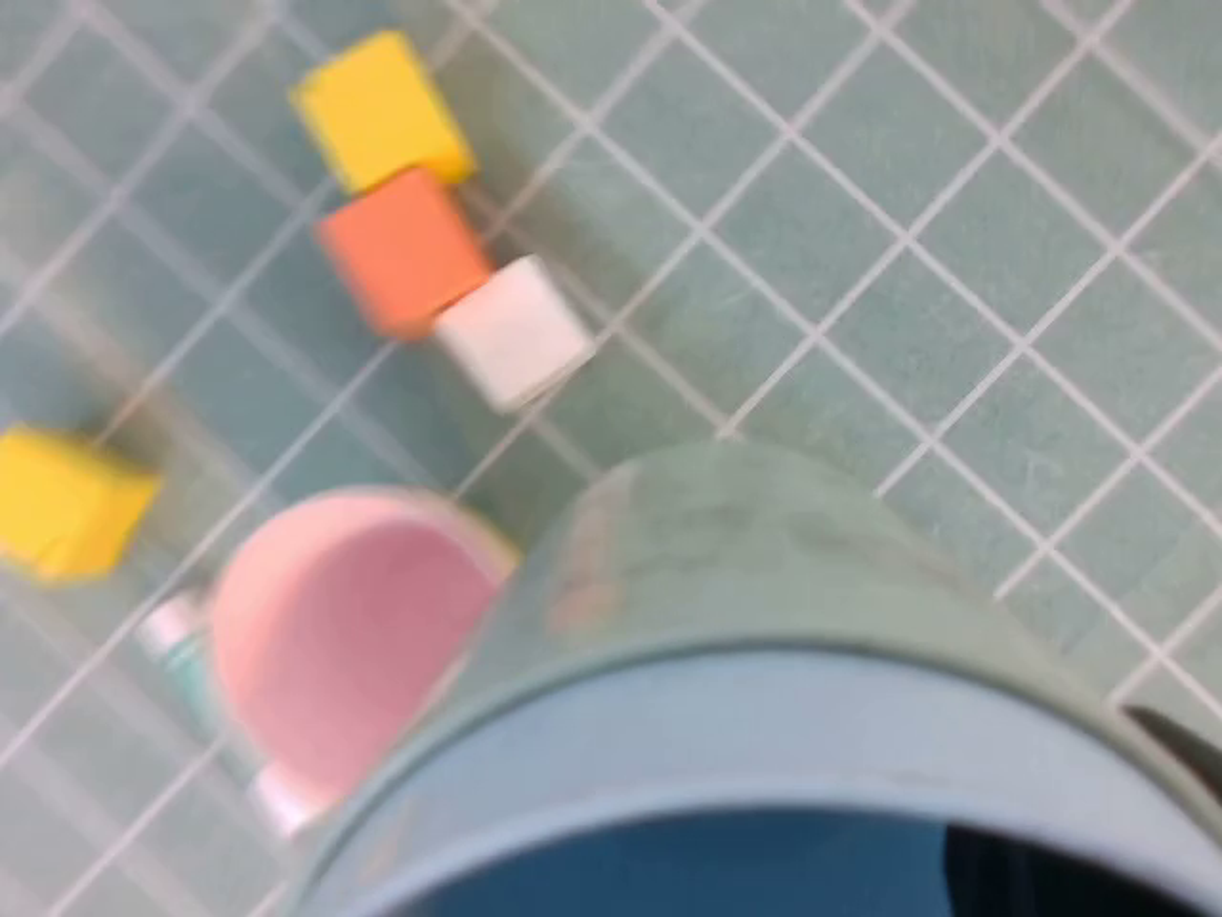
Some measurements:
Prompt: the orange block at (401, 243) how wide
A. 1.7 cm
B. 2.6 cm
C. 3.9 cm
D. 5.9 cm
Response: C

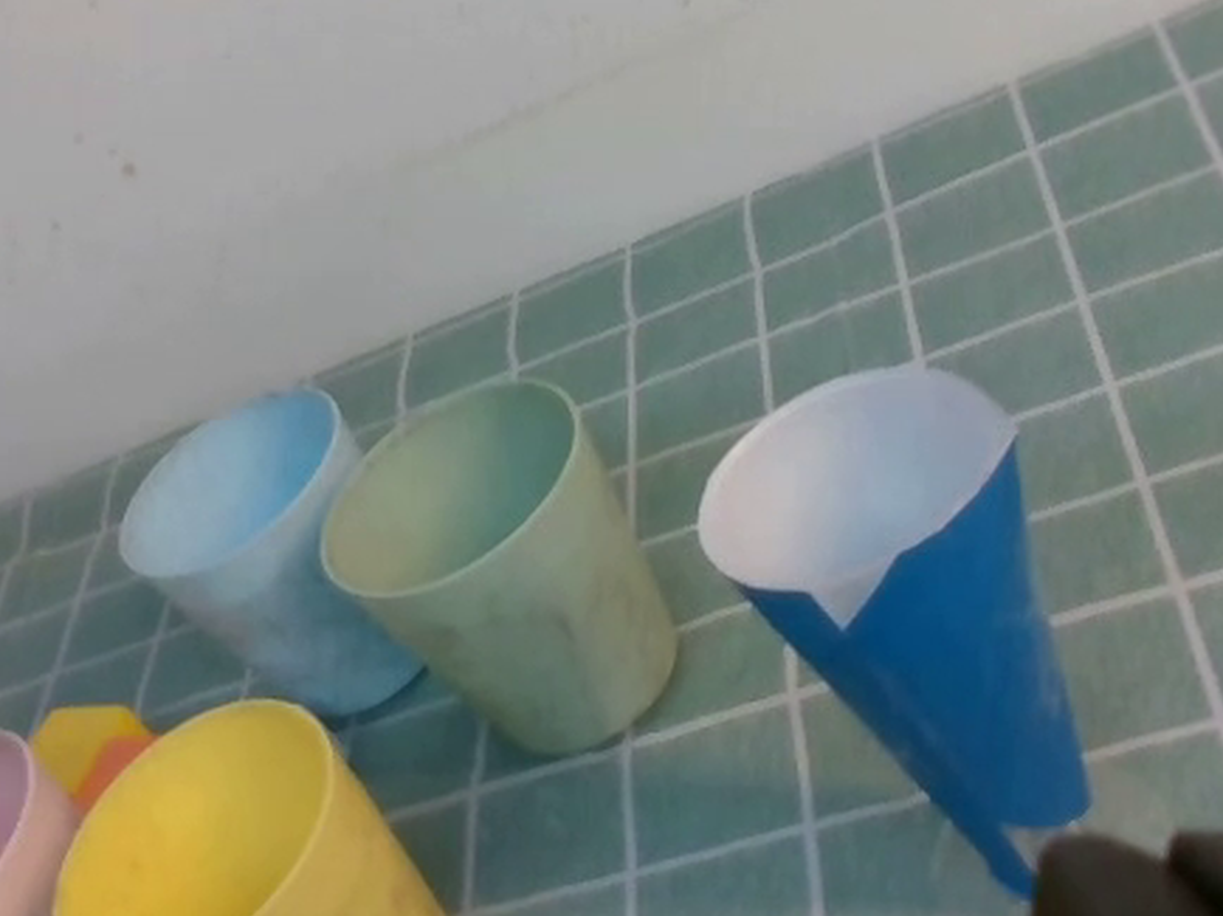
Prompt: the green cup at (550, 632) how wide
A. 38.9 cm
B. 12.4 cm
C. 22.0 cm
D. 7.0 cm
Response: D

